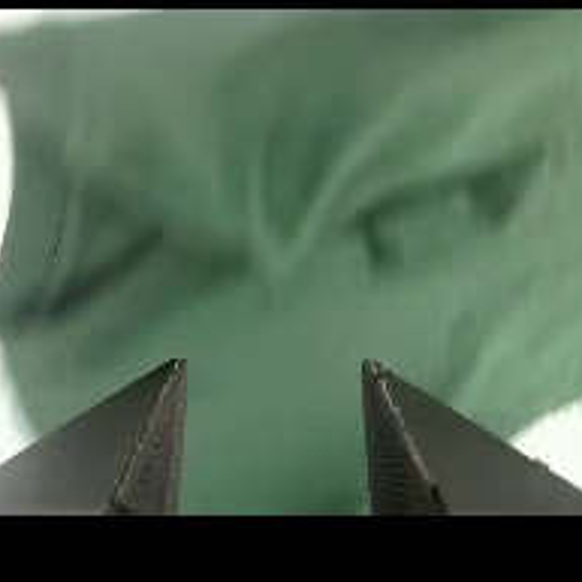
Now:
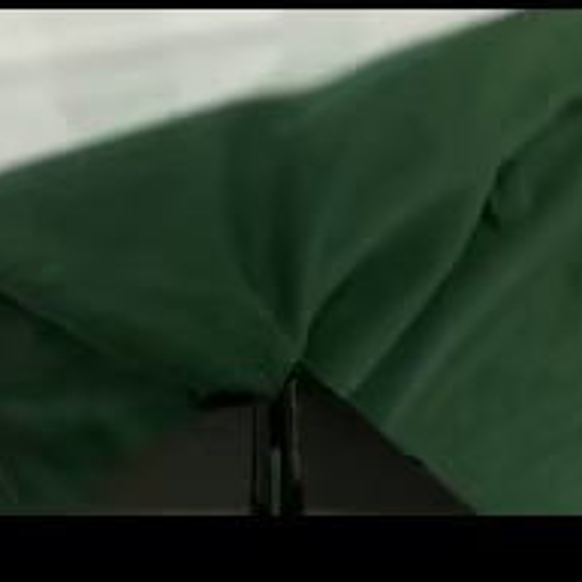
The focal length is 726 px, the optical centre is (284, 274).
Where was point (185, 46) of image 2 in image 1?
out of view
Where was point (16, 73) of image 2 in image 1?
out of view
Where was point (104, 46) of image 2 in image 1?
out of view
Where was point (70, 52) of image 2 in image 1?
out of view
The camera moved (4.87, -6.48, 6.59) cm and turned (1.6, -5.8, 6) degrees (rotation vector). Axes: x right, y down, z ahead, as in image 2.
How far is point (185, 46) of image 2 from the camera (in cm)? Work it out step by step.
Match in image 1: out of view, so can't triangulate
Depth by eye ≈ 23.2 cm
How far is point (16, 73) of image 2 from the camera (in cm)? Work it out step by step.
Match in image 1: out of view, so can't triangulate
Depth by eye ≈ 20.7 cm
